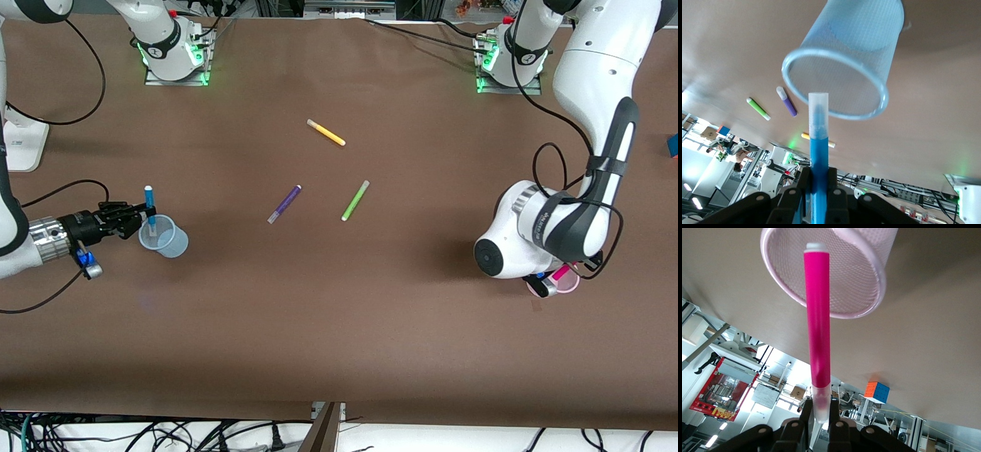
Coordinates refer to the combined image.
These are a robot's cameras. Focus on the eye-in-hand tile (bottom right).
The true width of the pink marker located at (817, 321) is 1.3 centimeters.
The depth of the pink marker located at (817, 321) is 10.6 centimeters.
